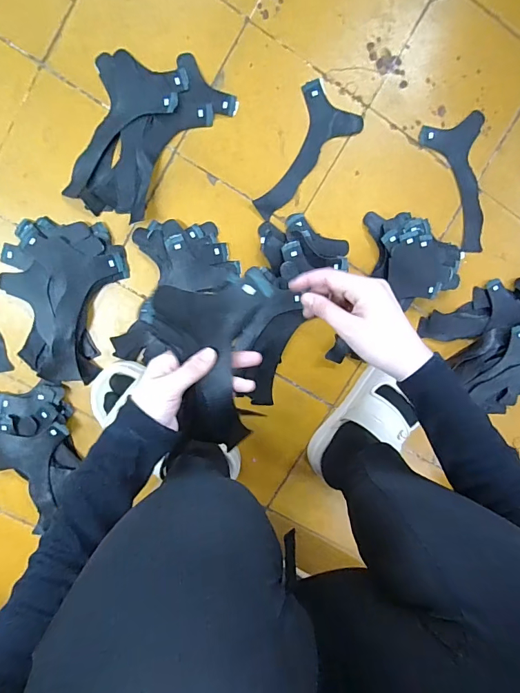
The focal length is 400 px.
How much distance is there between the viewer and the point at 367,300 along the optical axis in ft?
1.160

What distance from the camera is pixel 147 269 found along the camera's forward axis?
0.571m

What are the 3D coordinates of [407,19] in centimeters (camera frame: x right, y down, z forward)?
(20.4, -45.4, 55.4)

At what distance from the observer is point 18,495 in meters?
0.609

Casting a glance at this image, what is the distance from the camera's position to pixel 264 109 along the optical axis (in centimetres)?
55.4

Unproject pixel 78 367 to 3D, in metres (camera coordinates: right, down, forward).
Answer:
(-0.262, 0.030, 0.571)

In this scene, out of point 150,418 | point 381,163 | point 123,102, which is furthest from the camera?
point 381,163

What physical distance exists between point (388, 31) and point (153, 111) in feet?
1.135

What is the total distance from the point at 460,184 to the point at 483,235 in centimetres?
8.6

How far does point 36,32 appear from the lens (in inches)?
20.05

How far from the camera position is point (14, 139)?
527mm

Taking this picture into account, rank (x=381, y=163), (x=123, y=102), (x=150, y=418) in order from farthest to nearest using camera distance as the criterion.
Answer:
(x=381, y=163), (x=123, y=102), (x=150, y=418)

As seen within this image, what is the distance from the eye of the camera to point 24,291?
554mm

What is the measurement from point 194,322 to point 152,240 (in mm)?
267

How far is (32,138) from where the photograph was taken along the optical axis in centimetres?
52.9

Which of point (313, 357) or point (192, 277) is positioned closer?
point (192, 277)

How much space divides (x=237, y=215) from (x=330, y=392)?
30.6 cm

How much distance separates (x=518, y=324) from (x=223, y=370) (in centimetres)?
48.8

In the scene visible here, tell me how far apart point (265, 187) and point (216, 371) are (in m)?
0.322

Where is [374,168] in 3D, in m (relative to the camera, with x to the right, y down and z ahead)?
(0.167, -0.261, 0.584)

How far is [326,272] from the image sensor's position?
371 millimetres

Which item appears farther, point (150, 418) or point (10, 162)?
point (10, 162)
